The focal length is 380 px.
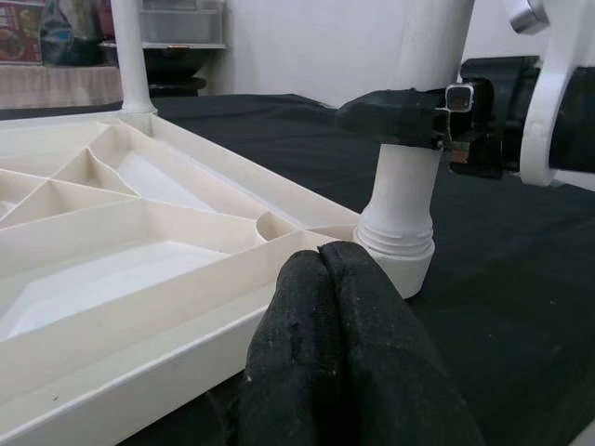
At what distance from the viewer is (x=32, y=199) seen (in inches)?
11.67

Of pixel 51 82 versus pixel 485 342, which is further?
pixel 51 82

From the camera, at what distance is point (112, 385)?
149 millimetres

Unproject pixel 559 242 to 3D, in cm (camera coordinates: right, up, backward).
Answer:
(24.6, -1.6, -36.6)

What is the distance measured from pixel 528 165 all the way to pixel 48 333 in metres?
0.234

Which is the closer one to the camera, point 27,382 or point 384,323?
point 384,323

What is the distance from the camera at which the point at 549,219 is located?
0.417 meters

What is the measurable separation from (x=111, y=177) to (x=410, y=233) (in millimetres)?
274

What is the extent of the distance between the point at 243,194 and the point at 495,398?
0.215m

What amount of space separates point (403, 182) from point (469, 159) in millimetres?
40

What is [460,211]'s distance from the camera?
42.1cm

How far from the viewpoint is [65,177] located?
34.2cm

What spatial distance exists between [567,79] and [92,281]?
291 mm

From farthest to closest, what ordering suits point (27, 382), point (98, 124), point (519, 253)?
1. point (98, 124)
2. point (519, 253)
3. point (27, 382)

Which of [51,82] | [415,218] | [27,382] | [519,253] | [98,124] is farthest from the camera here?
[51,82]

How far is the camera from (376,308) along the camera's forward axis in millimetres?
67

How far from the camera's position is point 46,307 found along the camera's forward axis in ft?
0.774

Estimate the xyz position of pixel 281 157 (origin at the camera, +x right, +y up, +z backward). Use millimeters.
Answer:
(-29, 98, -552)

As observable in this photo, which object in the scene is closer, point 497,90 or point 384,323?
point 384,323

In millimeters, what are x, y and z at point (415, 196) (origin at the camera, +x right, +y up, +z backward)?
(67, 17, -227)

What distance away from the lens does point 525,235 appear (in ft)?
1.235

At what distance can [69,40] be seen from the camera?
128.8 centimetres

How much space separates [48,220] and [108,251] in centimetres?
4.4
